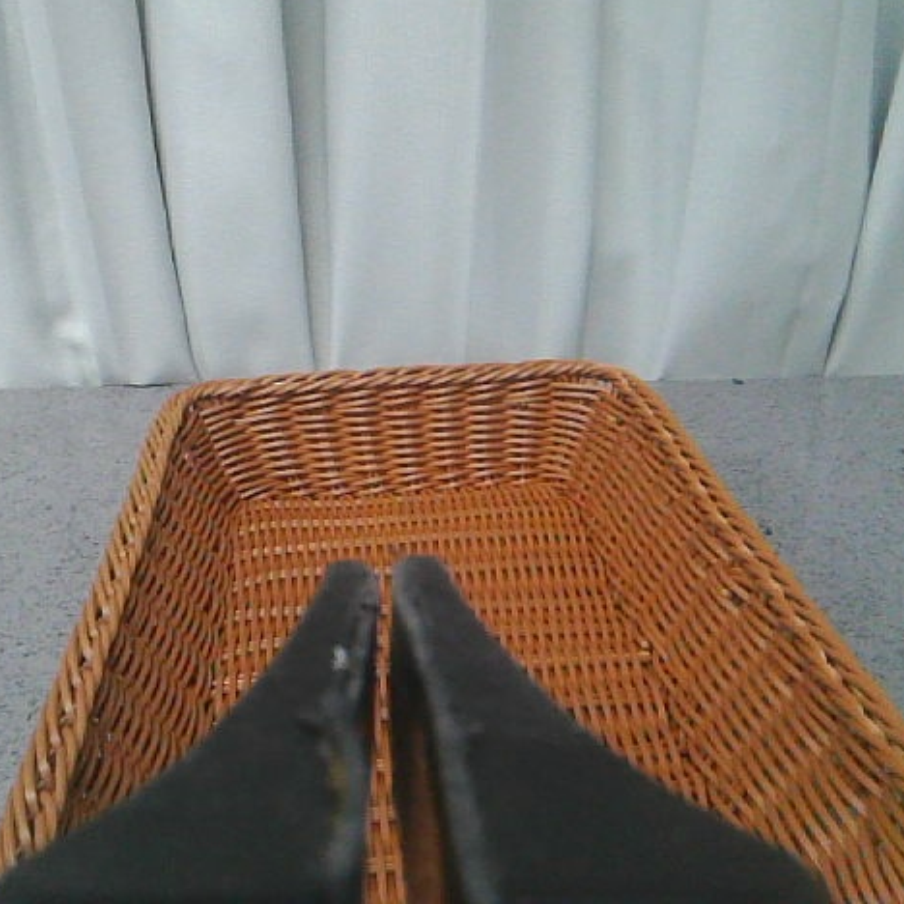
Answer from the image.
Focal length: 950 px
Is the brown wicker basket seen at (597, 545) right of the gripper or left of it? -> right
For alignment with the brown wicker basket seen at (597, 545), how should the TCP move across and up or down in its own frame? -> 4.2in right, 5.7in down
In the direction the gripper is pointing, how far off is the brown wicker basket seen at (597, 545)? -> 11.4in
